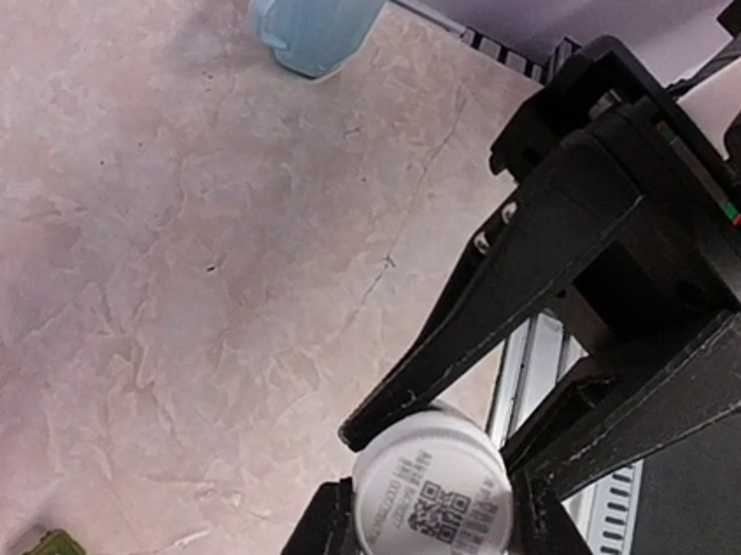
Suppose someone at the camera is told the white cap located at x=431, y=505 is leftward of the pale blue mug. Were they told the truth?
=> no
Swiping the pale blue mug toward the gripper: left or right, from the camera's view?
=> right
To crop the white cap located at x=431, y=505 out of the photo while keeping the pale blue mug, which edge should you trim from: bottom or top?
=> bottom
